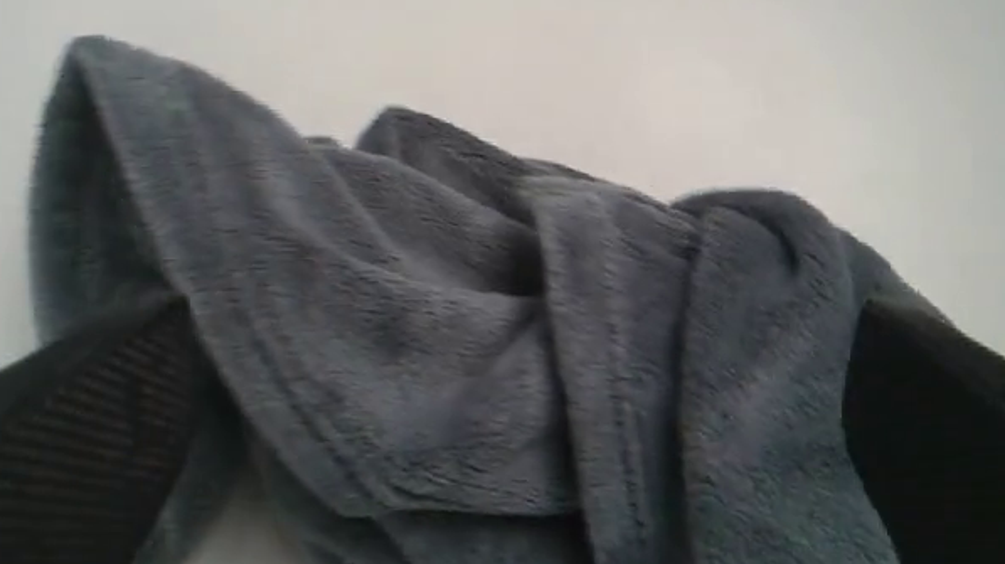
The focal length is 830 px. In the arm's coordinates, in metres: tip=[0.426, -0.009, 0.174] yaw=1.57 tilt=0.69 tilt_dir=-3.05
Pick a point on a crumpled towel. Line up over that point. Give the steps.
Crumpled towel: at (482, 352)
Going straight down, the gripper lands at: (538, 421)
Offset right in the image ~ -0.016 m
Offset up in the image ~ 0.019 m
Image right, in the arm's axes = (cos(yaw), sin(yaw)) = (cos(1.57), sin(1.57)) = (0.001, 1.000)
Image up, in the arm's axes = (-sin(yaw), cos(yaw)) = (-1.000, 0.001)
Move = offset right * image right + offset up * image up = -0.016 * (0.001, 1.000) + 0.019 * (-1.000, 0.001) = (-0.019, -0.016) m
Target = tip + move = (0.426, -0.009) + (-0.019, -0.016) = (0.407, -0.025) m
Length of the move = sqrt((-0.019)**2 + (-0.016)**2) = 0.025 m
Already lined up (within 0.02 m)? 0.025 >= 0.02, so no
